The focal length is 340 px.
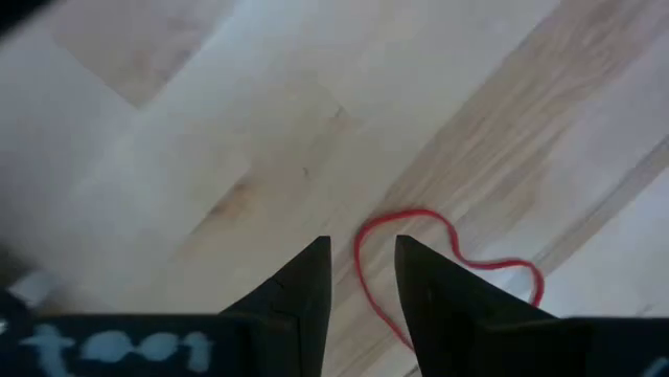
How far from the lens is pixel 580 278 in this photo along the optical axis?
19.5cm

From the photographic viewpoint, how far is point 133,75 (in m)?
0.125

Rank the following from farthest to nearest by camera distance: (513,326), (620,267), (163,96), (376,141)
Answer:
(620,267) → (376,141) → (163,96) → (513,326)

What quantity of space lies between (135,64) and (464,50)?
0.132 metres

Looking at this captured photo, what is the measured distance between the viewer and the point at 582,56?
156 millimetres

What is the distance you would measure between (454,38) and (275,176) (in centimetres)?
9.6

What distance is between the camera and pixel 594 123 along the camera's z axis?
0.168 meters

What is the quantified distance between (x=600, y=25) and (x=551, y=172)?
69mm

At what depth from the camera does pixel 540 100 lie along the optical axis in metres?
0.159

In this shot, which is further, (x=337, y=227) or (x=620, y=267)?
(x=620, y=267)

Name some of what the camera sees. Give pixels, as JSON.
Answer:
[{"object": "red rubber band", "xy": [444, 251]}]

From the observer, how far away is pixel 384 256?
0.166 meters

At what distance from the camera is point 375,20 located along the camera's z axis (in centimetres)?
13.5

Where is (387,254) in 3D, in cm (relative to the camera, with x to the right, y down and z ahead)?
(2.5, 3.1, 16.6)

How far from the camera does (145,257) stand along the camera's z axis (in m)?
0.144

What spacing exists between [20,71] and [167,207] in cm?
6.8

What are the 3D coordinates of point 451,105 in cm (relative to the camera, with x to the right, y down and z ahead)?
(5.1, -3.9, 15.1)

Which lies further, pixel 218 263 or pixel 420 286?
pixel 218 263
